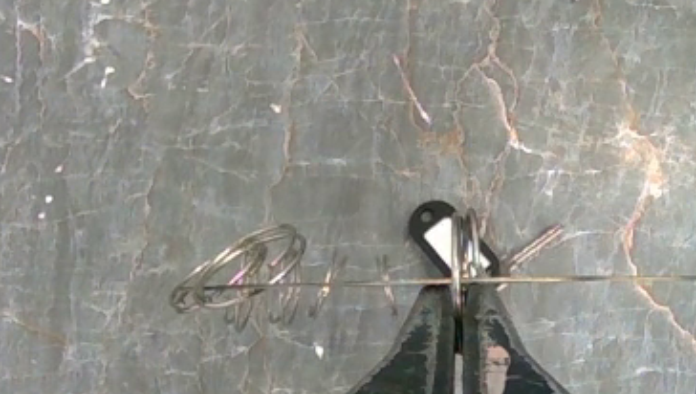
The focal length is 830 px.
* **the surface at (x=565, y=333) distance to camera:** 13.6 inches.
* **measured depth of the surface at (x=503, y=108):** 14.2 inches.
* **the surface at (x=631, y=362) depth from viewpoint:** 13.5 inches.
